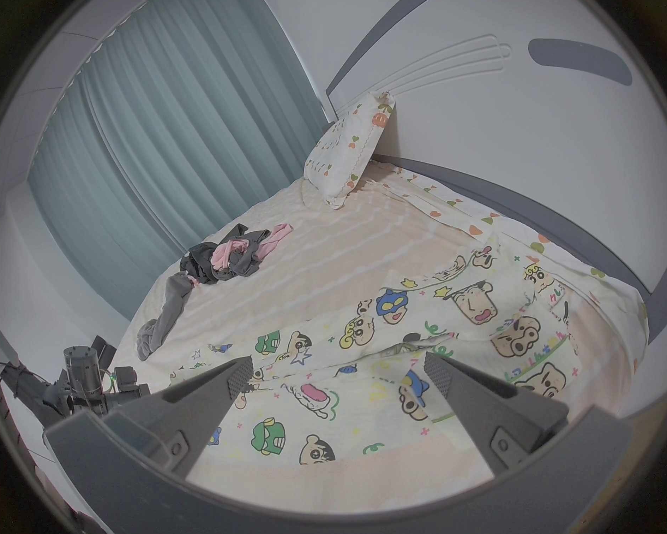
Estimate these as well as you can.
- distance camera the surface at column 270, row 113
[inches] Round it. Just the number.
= 43
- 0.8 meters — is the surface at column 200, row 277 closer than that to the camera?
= Yes.
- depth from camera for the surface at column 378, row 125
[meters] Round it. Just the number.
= 0.47
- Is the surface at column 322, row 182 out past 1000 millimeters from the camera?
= No.
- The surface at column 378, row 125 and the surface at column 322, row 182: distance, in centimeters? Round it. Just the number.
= 27
